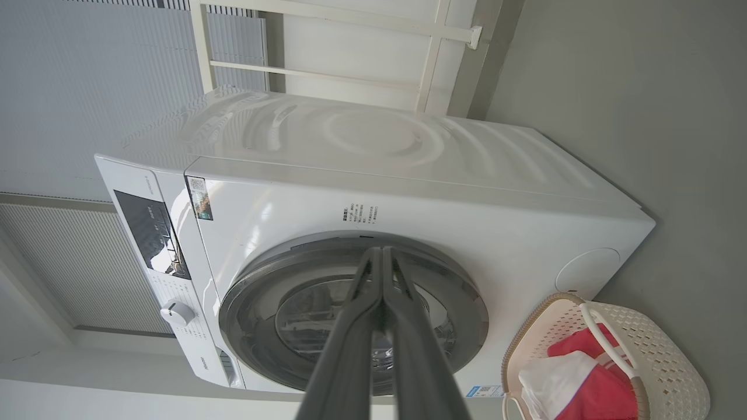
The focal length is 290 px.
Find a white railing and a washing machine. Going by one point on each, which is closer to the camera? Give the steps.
White railing: pixel (434, 30), depth ≈ 103.7 cm
Washing machine: pixel (268, 182), depth ≈ 37.3 cm
Compare the depths: 37.3 < 103.7
Answer: washing machine
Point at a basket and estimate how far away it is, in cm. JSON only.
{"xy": [670, 389], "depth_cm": 31.3}
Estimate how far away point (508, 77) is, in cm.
94.5
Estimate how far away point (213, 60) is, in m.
1.105
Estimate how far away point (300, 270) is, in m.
0.421
